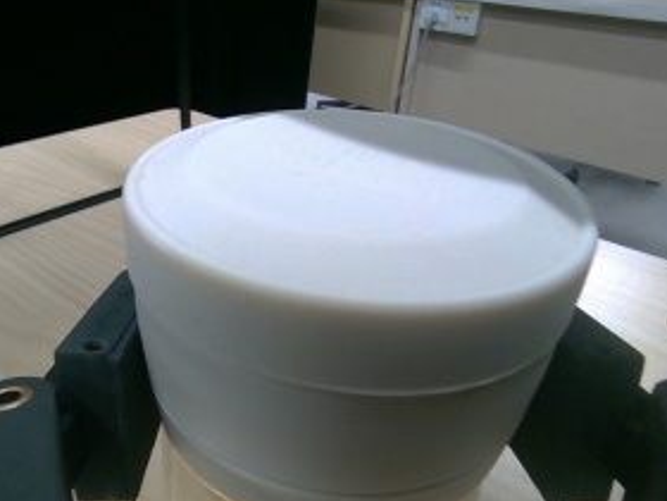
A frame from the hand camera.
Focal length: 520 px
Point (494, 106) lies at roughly 146.1 centimeters from the camera.
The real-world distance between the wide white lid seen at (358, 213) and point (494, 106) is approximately 150.7 centimeters.
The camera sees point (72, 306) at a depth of 22.9 centimeters.
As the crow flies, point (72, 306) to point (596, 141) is 140.3 centimeters.
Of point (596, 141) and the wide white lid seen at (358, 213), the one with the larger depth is point (596, 141).
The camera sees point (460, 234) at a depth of 6.4 centimeters.
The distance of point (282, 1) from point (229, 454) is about 133.7 centimeters.
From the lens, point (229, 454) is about 6.7 centimeters away.
